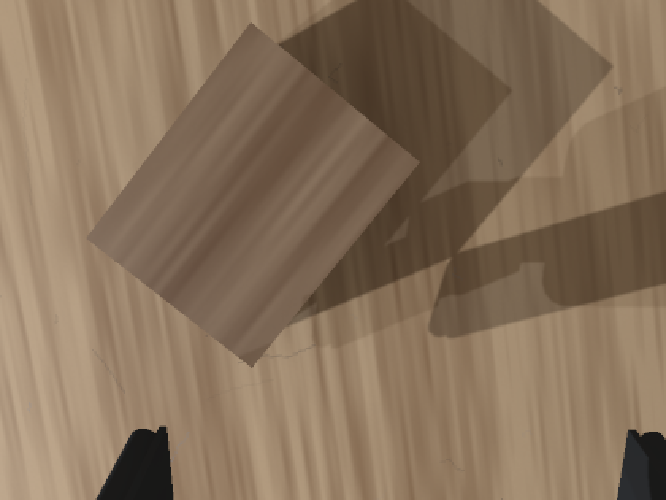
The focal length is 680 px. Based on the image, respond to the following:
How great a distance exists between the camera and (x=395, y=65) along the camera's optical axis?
16.8 cm

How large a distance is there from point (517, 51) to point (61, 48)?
4.46 inches

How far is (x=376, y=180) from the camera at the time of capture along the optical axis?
0.462 ft

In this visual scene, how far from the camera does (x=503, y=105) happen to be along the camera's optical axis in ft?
0.55

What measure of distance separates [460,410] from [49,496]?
4.45 inches

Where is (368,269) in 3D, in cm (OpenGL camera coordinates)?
(0.9, -0.5, -17.4)

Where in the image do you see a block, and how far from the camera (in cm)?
[252, 196], 14.2 cm

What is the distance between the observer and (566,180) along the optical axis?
17.0cm

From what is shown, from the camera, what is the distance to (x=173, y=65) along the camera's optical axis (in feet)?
0.56

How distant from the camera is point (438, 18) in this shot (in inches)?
6.56

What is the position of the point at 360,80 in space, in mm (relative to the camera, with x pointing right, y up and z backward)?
(7, 42, -169)

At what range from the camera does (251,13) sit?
168 mm

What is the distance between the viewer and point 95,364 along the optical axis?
0.585 feet
